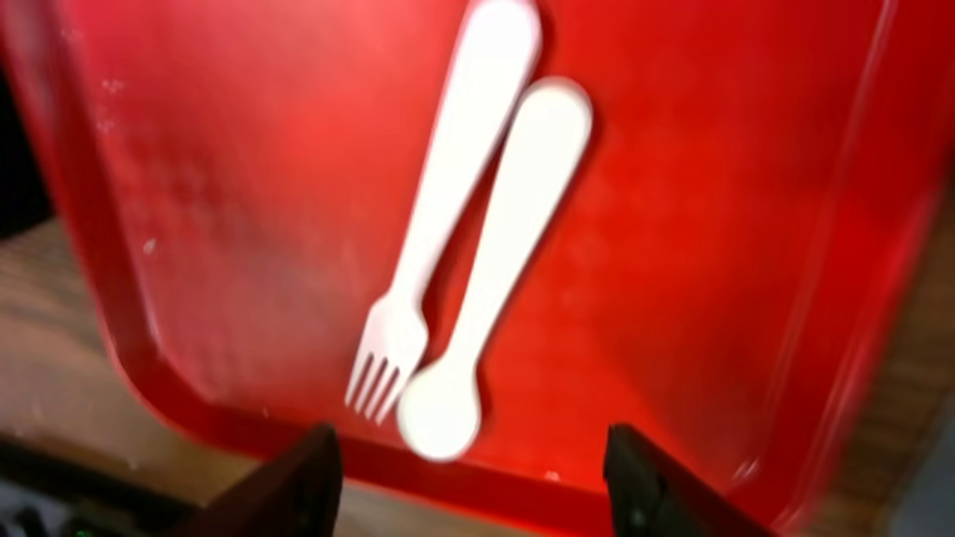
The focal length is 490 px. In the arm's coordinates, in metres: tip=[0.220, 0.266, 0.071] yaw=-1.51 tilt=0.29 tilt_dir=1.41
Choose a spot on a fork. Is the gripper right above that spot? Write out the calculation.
Fork: pixel (440, 225)
Where the gripper would land: (541, 285)
Error right in the picture ≈ -0.036 m
Error up in the picture ≈ 0.019 m
Picture right, in the arm's axes = (cos(yaw), sin(yaw)) = (cos(-1.51), sin(-1.51)) = (0.061, -0.998)
Picture up, in the arm's axes = (-sin(yaw), cos(yaw)) = (0.998, 0.061)
Move = error right * picture right + error up * picture up = -0.036 * (0.061, -0.998) + 0.019 * (0.998, 0.061) = (0.017, 0.037) m
New position = tip + move = (0.220, 0.266) + (0.017, 0.037) = (0.237, 0.303) m
Length of the move = sqrt(0.017^2 + 0.037^2) = 0.041 m
Lined up (within 0.02 m)? 0.041 >= 0.02, so no
